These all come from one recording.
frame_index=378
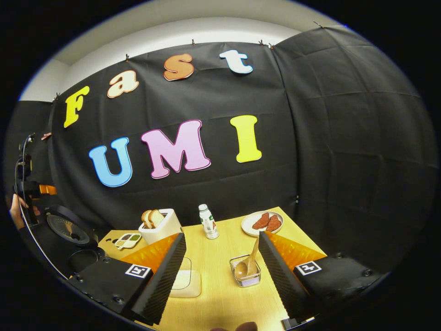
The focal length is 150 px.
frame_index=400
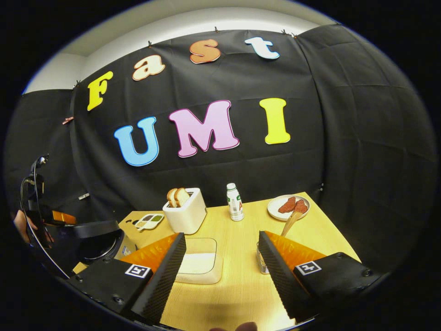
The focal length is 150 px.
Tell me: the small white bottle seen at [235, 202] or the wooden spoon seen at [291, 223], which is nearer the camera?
The wooden spoon

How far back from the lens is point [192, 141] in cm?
84.7 cm

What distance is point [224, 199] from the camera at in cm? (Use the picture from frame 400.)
92.1 cm

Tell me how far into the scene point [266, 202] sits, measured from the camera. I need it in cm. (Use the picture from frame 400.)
74.7 cm

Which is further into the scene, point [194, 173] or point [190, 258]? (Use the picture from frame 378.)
Point [194, 173]

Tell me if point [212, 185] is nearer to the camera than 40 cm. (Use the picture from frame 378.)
No

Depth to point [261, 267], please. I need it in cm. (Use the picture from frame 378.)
38.1 cm

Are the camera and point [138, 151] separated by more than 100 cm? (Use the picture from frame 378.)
No

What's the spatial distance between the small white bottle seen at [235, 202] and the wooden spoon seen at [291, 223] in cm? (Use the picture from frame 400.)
31.2 cm

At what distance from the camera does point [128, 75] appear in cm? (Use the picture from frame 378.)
70.3 cm

